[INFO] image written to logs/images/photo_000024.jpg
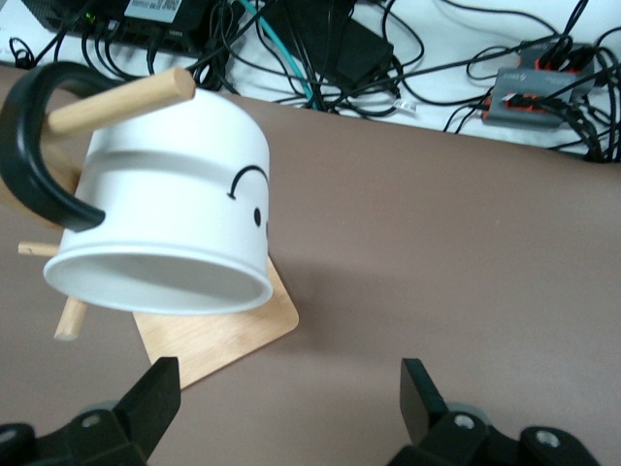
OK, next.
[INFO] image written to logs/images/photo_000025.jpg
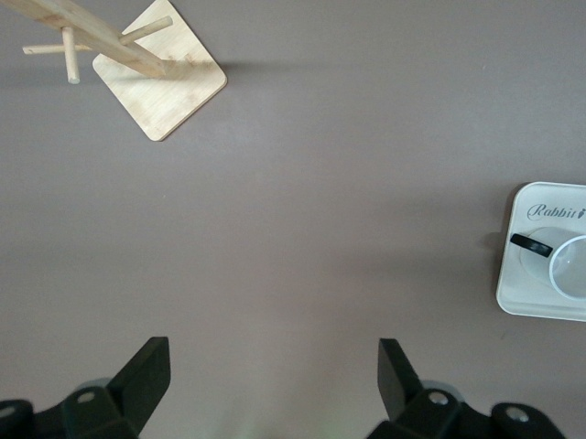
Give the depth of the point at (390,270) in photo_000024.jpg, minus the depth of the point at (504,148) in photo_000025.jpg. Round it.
-12 centimetres
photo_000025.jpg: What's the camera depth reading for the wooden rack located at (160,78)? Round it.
56 centimetres
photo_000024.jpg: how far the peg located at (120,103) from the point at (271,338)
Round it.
32 centimetres
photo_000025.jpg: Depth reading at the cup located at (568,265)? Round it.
57 centimetres
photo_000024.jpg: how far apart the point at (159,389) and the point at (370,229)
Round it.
34 centimetres
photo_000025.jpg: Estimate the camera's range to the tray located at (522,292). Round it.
58 centimetres
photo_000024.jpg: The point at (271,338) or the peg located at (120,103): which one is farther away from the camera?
the point at (271,338)
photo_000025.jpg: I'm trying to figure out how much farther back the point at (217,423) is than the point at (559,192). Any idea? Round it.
12 centimetres
